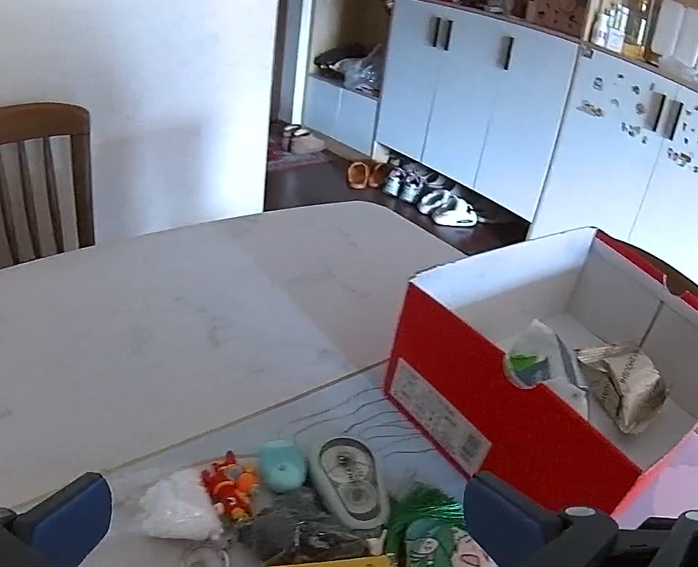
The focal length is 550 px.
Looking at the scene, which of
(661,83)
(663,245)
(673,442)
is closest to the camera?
(673,442)

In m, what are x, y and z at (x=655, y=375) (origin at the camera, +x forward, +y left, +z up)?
(0.445, -0.285, -0.076)

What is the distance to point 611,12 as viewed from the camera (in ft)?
5.788

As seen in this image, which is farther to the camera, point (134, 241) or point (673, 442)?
point (134, 241)

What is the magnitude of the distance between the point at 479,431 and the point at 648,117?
181.3cm

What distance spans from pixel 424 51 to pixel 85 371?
2374 millimetres

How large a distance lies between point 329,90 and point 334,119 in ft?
0.564

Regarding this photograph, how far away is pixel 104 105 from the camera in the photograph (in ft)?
3.606

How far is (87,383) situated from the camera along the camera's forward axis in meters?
0.393

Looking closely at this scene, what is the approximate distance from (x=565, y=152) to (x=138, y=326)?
194.8 cm

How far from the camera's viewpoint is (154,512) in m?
0.294

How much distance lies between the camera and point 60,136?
0.995m

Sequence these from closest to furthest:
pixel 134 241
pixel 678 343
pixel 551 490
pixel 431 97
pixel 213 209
1. pixel 551 490
2. pixel 678 343
3. pixel 134 241
4. pixel 213 209
5. pixel 431 97

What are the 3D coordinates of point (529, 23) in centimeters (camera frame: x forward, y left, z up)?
(198.5, -74.9, 106.9)

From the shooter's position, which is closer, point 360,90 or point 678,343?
point 678,343

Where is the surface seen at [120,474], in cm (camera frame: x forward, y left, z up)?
(32.9, 15.2, -12.6)

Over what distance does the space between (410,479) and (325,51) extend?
3.075 m

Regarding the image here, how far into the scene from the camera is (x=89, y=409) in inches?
14.58

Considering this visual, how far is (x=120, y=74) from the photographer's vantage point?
109.0cm

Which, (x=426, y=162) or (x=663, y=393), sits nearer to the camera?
(x=663, y=393)

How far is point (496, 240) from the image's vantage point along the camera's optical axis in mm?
2445

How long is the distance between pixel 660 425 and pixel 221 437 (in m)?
0.399

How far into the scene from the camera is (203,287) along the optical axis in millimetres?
525
